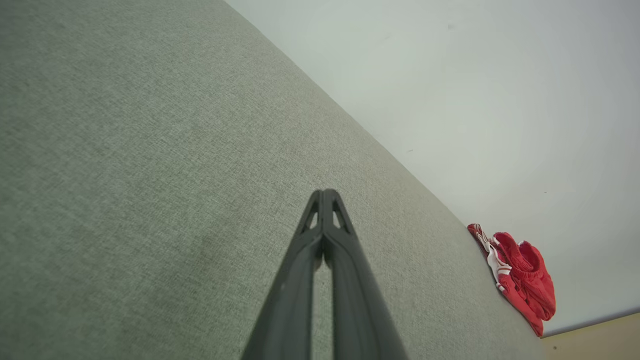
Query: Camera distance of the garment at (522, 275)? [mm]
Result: Around 448 mm
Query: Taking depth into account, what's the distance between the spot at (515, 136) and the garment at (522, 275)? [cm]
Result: Around 32.6 cm
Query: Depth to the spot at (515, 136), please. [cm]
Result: Around 57.3 cm
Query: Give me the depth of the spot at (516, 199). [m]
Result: Around 0.671 m
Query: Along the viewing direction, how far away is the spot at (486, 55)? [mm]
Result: Around 488 mm
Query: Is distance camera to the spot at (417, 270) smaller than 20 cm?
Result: Nope
